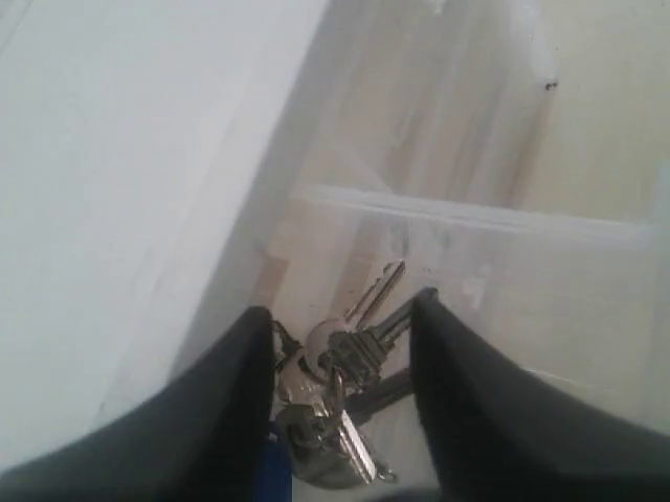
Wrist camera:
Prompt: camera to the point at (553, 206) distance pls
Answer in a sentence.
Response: From the lens, the point at (553, 206) is about 0.338 m away.

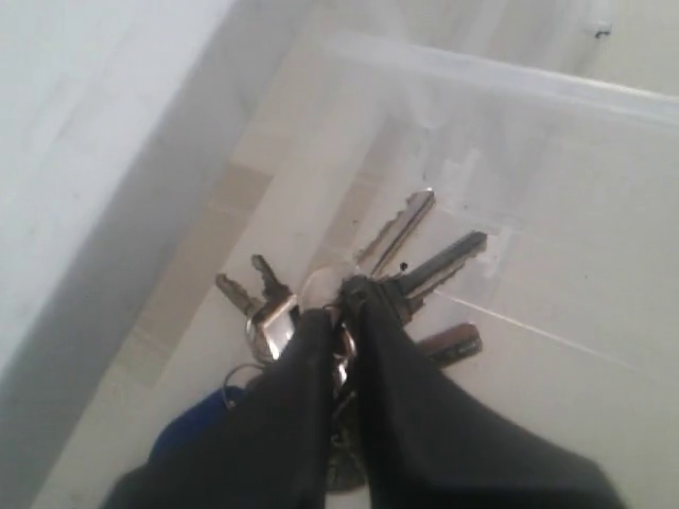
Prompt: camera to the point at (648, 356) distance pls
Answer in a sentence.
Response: From the lens, the point at (648, 356) is about 0.242 m away.

